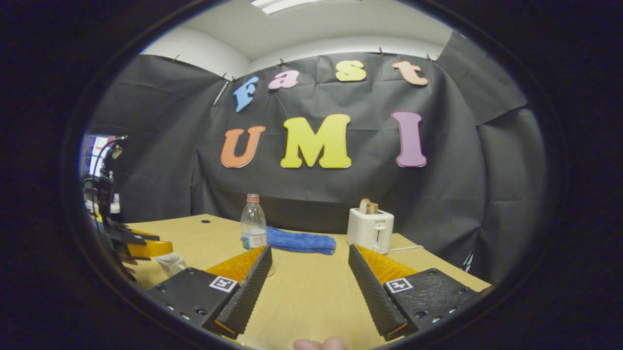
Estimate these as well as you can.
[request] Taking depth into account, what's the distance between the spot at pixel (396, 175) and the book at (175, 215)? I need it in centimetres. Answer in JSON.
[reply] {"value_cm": null}
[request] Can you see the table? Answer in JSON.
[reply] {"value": true}
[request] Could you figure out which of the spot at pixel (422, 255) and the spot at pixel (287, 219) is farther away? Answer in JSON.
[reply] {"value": "spot at pixel (287, 219)"}
